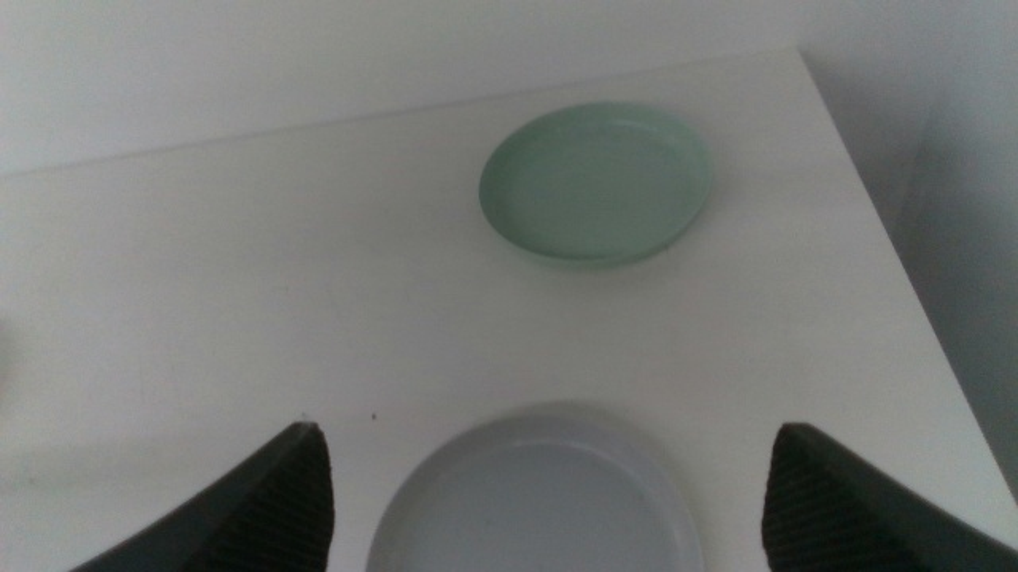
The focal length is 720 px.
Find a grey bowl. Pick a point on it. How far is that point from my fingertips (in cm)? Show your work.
Where the fingertips would meet: at (542, 483), depth: about 11.9 cm
Grey bowl: at (535, 496), depth: about 41.9 cm
Ahead = object depth - fingertip depth = 41.9 - 11.9 = 30.0 cm
Right of the fingertips: about 1.4 cm
Down from the fingertips: about 8.8 cm
Distance = sqrt(ahead^2 + right^2 + down^2) = sqrt(30.0^2 + 1.4^2 + 8.8^2) = 31.3 cm
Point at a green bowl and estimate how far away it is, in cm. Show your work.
Position in the image: (597, 180)
Edges: (481, 183), (711, 183)
Span in pixels = 711 - 481 = 230 px
Real span: about 18.5 cm
Depth = focal length * real span / span in pixels = 720 * 18.5 / 230 = 57.9 cm
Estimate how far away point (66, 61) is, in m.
0.653
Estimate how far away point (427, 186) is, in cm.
63.1
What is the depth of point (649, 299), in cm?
50.5
